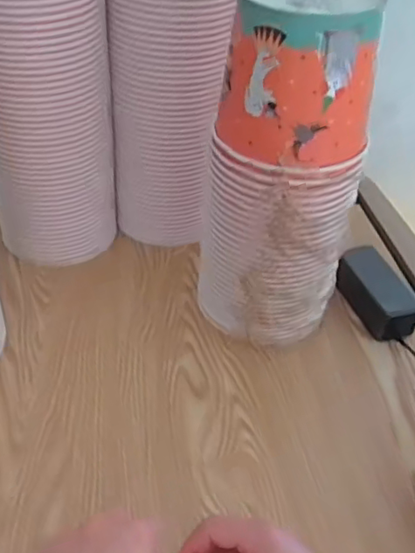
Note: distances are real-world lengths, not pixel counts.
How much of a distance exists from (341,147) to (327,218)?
0.262ft

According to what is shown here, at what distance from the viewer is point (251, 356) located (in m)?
0.692

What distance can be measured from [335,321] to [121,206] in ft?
1.100

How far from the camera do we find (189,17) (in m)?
0.680

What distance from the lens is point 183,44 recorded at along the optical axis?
27.41 inches

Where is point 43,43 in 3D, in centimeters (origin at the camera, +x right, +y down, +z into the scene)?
(-17.4, -24.6, 62.6)

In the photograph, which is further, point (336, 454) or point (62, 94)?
point (62, 94)

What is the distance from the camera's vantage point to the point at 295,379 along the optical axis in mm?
672

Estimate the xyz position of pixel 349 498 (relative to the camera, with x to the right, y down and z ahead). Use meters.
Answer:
(0.137, 0.215, 0.563)

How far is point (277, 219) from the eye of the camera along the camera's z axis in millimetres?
587

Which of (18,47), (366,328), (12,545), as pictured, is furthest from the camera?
(366,328)

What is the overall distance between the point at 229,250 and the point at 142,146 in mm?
211

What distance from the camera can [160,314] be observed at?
2.411ft

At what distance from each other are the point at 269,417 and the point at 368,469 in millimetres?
112

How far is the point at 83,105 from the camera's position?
2.266 ft

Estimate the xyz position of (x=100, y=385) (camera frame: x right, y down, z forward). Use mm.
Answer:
(-119, 123, 643)

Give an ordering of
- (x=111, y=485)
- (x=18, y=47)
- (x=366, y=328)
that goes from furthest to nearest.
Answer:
(x=366, y=328) → (x=18, y=47) → (x=111, y=485)

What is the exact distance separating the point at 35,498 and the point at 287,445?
0.259 meters

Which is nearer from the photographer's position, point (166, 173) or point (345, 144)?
point (345, 144)

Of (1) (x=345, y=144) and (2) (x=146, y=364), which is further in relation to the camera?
(2) (x=146, y=364)

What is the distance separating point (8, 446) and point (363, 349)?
1.392 feet

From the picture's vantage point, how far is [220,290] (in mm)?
701

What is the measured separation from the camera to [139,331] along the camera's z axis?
2.326 ft
